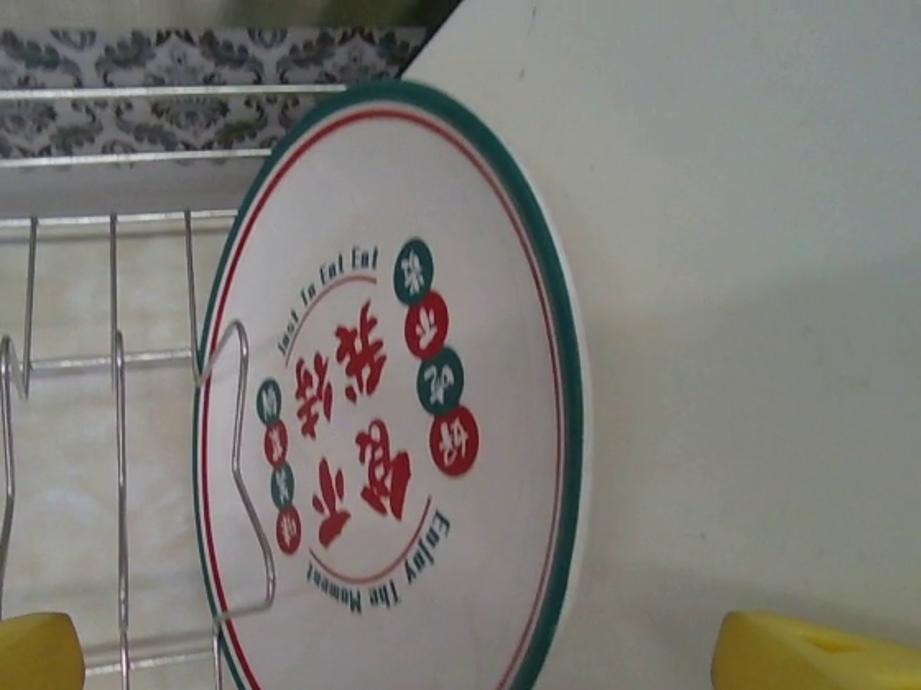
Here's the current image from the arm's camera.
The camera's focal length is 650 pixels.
Q1. If the image were rotated by four quarter turns, would the dish rack near (17,368) sit on the left or right?
A1. left

Q2. To protect a centred gripper from the dish rack near (17,368), on which side should a bumper pad go, left or right?
A2. left

